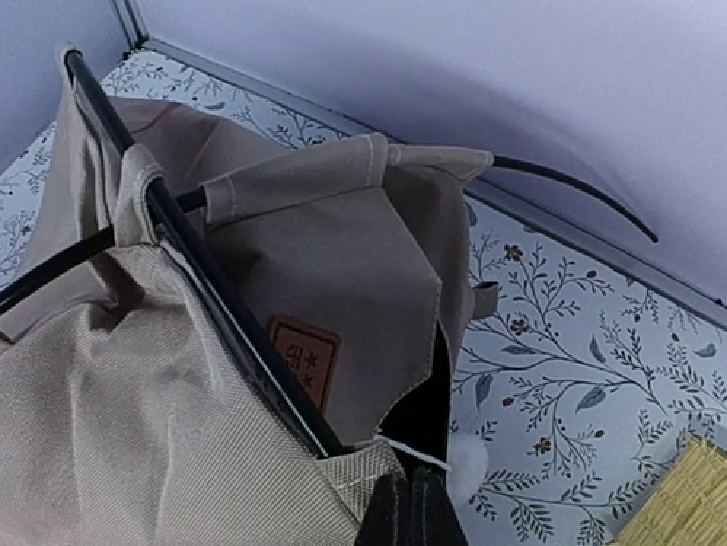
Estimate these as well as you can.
> Quick one: depth of point column 248, row 529? A rough figure will do.
Point column 248, row 529 appears at a camera distance of 10 cm.
> how far point column 541, row 422 from point column 692, row 2
A rough figure will do.
The direct distance between point column 541, row 422 and point column 692, row 2 works out to 34 cm.
> How far does point column 692, row 2 lie from the point of view of this shot? A rough figure will do.
From the viewpoint of this photo, point column 692, row 2 is 24 cm away.
> Depth comparison between point column 171, row 0 and point column 638, row 450: which is farther?
Of point column 171, row 0 and point column 638, row 450, the camera is farther from point column 171, row 0.
